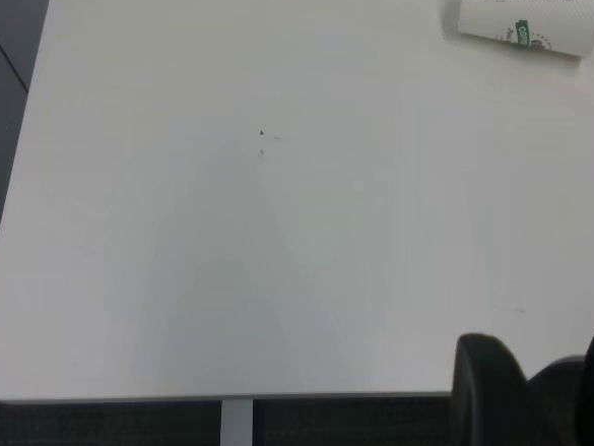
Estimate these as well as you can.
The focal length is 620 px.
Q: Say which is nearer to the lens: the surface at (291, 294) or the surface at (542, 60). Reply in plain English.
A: In this photo, of the surface at (291, 294) and the surface at (542, 60), the one closer to the camera is the surface at (291, 294).
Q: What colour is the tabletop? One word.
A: White
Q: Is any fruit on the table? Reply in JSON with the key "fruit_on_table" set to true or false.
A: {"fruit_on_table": false}
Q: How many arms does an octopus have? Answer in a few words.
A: Eight arms
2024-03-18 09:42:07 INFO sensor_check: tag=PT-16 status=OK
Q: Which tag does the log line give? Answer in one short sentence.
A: The log line gives the tag PT-16.
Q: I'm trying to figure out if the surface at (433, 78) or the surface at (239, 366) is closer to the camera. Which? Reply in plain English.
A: Measured from the camera, the closer of the surface at (433, 78) and the surface at (239, 366) is the surface at (239, 366).
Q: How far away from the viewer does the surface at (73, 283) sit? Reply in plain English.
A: The camera sees the surface at (73, 283) at a depth of 501 millimeters.
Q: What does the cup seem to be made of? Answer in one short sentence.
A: The cup seems to be made of paper.
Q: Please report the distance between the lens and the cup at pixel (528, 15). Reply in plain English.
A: In this image, the depth of the cup at pixel (528, 15) is roughly 567 millimeters.
